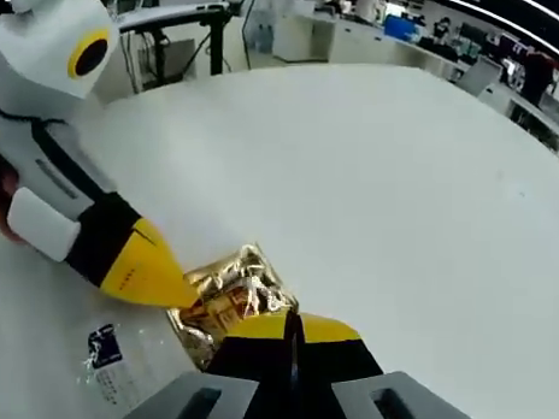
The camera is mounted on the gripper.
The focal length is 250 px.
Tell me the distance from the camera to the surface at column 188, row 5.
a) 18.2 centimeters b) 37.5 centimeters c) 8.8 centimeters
b
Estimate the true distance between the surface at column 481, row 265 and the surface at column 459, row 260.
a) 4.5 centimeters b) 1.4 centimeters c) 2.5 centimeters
c
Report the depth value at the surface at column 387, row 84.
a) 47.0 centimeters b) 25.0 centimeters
a
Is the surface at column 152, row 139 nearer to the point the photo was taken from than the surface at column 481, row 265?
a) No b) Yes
a
